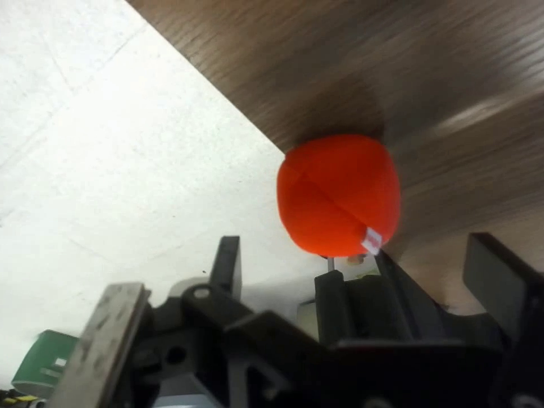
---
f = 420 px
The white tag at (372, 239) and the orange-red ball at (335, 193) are 2.3 cm apart.
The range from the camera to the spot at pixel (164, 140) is 120.2 cm.
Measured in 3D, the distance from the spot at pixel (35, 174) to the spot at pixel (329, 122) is 143.8 cm.
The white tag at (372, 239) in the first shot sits 15.5 cm from the camera.
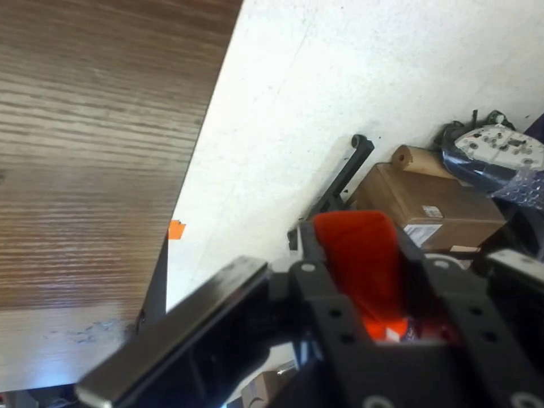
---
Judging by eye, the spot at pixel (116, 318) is 27.5 cm from the camera.
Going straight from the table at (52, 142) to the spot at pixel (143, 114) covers 3.4 cm.
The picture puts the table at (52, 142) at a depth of 15.4 cm.
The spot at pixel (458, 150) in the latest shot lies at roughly 99.1 cm from the camera.
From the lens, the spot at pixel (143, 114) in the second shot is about 15.8 cm away.
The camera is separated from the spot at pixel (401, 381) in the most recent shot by 7.7 cm.
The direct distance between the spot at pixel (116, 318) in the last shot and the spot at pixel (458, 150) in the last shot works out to 92.7 cm.
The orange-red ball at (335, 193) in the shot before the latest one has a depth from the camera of 15.2 cm.
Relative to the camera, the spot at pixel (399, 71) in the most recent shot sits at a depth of 81.5 cm.
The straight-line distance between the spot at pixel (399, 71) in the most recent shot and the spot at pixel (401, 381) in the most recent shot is 82.6 cm.
